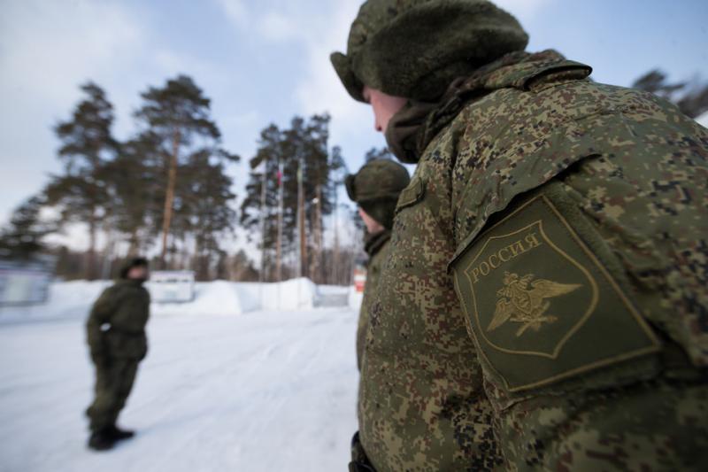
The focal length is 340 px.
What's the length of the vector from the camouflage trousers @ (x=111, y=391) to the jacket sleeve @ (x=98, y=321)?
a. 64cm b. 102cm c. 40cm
a. 64cm
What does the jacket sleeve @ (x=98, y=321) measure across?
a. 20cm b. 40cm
a. 20cm
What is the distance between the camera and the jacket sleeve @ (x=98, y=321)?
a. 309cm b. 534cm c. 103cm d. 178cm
a. 309cm
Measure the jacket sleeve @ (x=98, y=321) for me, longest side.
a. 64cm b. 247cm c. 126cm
a. 64cm
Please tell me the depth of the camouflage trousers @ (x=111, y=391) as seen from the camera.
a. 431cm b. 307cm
b. 307cm
